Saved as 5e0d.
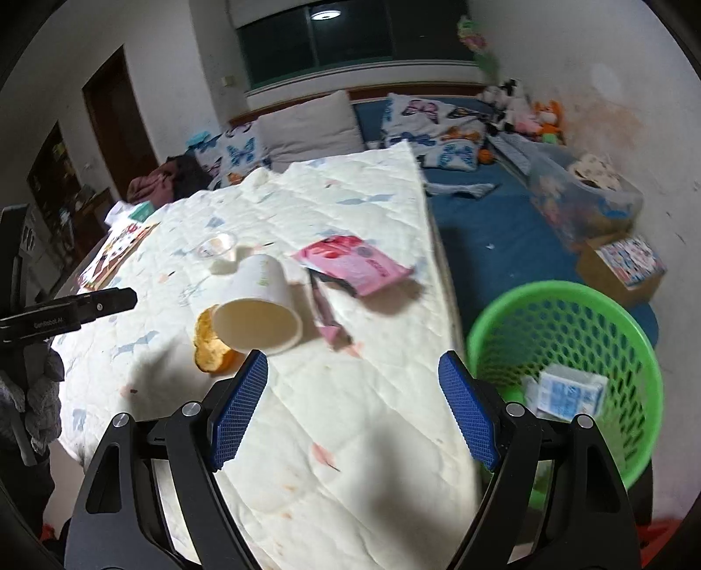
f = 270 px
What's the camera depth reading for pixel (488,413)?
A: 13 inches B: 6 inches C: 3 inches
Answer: C
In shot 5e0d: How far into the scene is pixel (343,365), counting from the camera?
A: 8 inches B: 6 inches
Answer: A
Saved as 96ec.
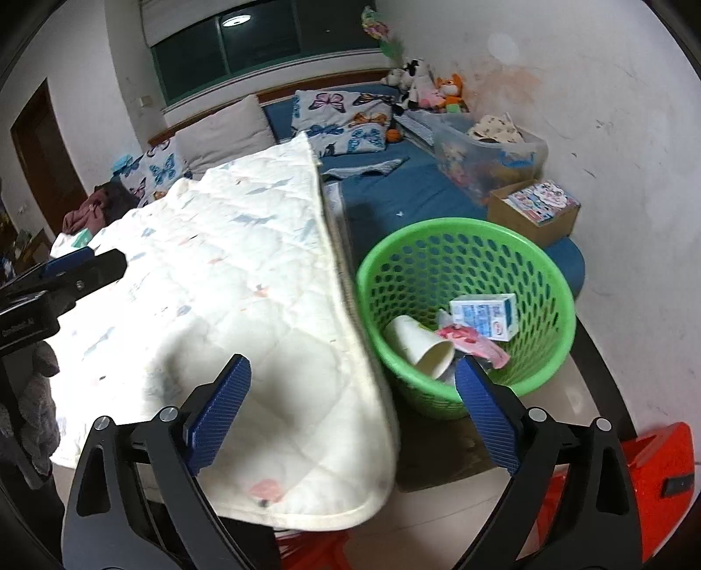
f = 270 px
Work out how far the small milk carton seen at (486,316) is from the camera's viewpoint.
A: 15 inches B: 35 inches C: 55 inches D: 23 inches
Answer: A
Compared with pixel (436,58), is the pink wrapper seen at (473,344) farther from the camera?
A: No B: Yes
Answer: A
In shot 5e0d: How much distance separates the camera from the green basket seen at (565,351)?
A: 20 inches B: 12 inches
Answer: B
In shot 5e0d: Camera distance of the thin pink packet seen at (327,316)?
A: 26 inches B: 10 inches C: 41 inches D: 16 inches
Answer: B
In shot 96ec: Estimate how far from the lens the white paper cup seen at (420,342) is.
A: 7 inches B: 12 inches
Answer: B
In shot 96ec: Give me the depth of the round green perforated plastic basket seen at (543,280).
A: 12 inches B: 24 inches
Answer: A
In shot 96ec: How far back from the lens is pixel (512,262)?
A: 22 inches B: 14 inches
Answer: B
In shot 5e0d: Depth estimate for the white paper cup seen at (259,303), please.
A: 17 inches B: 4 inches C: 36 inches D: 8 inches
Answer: D
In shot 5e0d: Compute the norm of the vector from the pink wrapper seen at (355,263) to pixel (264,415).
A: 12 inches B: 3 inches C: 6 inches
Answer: C
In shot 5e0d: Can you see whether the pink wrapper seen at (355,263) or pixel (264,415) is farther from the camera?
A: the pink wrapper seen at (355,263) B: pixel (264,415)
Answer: A
